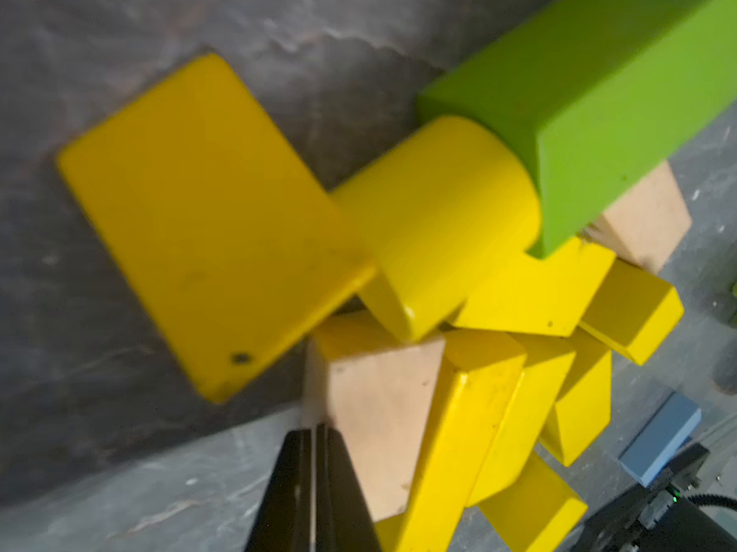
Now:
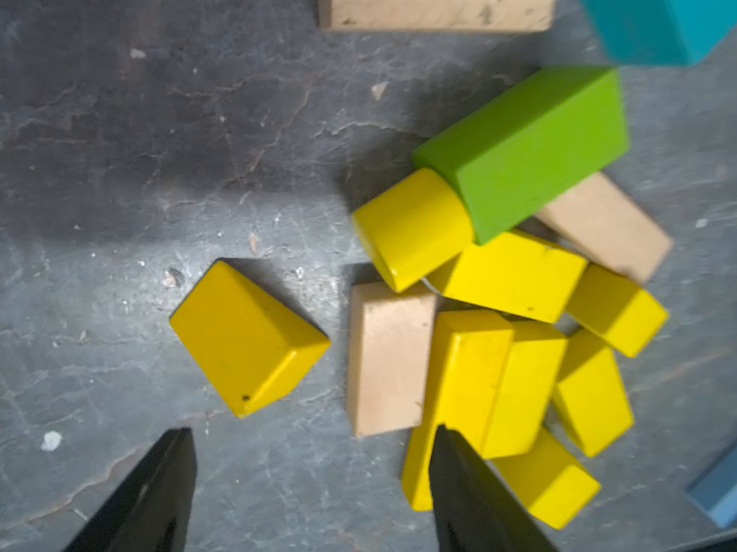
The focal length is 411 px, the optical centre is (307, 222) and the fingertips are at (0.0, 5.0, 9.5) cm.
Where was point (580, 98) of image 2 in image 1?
[711, 9]
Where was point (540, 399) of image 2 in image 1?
[536, 425]
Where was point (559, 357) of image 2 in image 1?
[564, 374]
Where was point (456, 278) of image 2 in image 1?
[474, 299]
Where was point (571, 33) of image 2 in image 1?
out of view
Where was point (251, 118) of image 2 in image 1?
out of view
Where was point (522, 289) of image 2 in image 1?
[545, 302]
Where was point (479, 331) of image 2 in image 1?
[490, 365]
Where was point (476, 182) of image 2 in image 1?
[565, 151]
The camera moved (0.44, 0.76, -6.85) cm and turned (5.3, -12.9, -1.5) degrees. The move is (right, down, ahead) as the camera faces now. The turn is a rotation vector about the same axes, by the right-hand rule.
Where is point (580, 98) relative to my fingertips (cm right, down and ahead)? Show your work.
In image 1: (711, 9)
Lens distortion: small
Without the rotation = (711, 9) rotated by (-5.3, 12.9, 1.5) degrees = (926, 12)
Disparity in x = 926 - 580 = 346 px
Pixels from centre = 926 - 307 = 619 px
Depth = (focal length * move right - pixels from centre * move ahead) / disparity = (411 * 0.44 - 619 * (-6.85)) / 346 = (180.84 - (-4240.15)) / 346 = 4420.99 / 346 = 12.8 cm
Right of the camera ~ 8.5 cm
Down from the camera ~ -3.6 cm
From the fingertips = (right, down, depth) - fingertips = (8.5, -3.6, 12.8) - (0.0, 5.0, 9.5) = (8.5, -8.6, 3.3) cm
Between the fingers? no
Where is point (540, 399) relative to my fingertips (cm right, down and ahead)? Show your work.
In image 1: (536, 425)
Lens distortion: small
Without the rotation = (536, 425) rotated by (-5.3, 12.9, 1.5) degrees = (690, 527)
Disparity in x = 690 - 540 = 150 px
Pixels from centre = 690 - 307 = 383 px
Depth = (focal length * move right - pixels from centre * move ahead) / disparity = (411 * 0.44 - 383 * (-6.85)) / 150 = (180.84 - (-2623.55)) / 150 = 2804.39 / 150 = 18.7 cm
Right of the camera ~ 10.6 cm
Down from the camera ~ 7.6 cm
From the fingertips = (right, down, depth) - fingertips = (10.6, 7.6, 18.7) - (0.0, 5.0, 9.5) = (10.6, 2.6, 9.2) cm
Between the fingers? no
